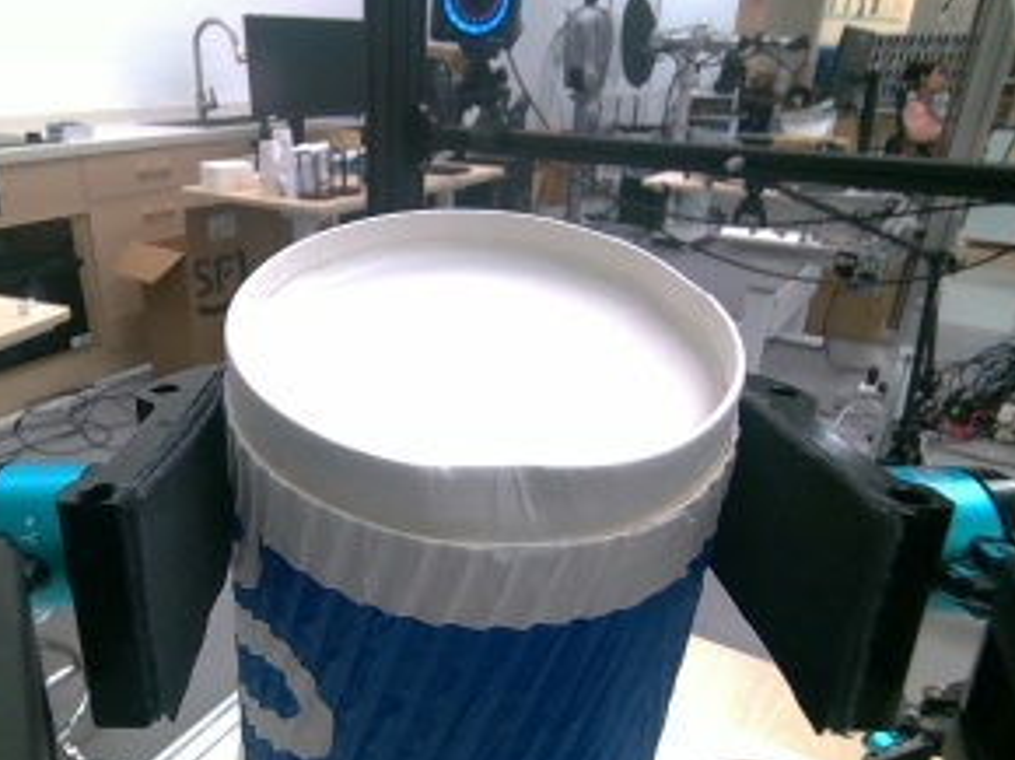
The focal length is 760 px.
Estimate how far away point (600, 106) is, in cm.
404.0
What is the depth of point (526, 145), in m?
1.210
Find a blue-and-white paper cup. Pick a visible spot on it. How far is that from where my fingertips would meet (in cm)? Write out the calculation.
Where the fingertips would meet: pixel (460, 459), depth ≈ 11.4 cm
Blue-and-white paper cup: pixel (484, 372), depth ≈ 8.6 cm
Ahead = object depth - fingertip depth = 8.6 - 11.4 = -2.8 cm
Right of the fingertips ≈ 0.0 cm
Down from the fingertips ≈ -1.1 cm
Distance = √(ahead² + right² + down²) = √((-2.8)² + 0.0² + (-1.1)²) = 3.0 cm
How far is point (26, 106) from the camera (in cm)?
273.1
